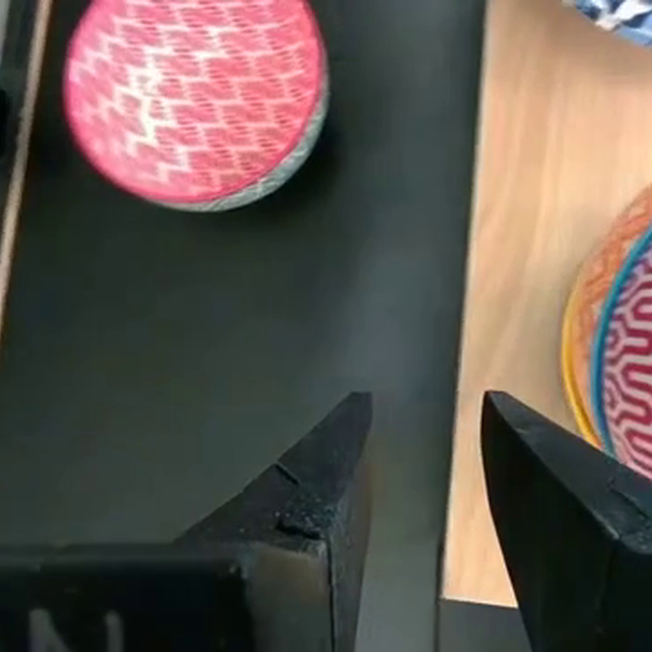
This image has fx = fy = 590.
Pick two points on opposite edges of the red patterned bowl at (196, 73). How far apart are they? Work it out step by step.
Physical span ≈ 11.9 cm
Edge pixels: (66, 105), (325, 105)
Span in the image = 325 − 66 = 259 px
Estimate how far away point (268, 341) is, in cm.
29.9
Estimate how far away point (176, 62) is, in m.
0.306
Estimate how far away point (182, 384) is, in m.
0.302
